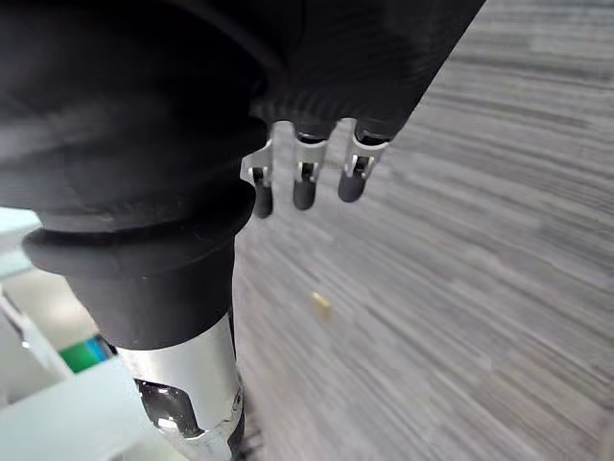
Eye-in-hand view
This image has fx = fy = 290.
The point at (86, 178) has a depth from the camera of five centimetres.
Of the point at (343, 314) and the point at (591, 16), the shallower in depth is the point at (591, 16).
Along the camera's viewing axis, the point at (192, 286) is seven centimetres out.
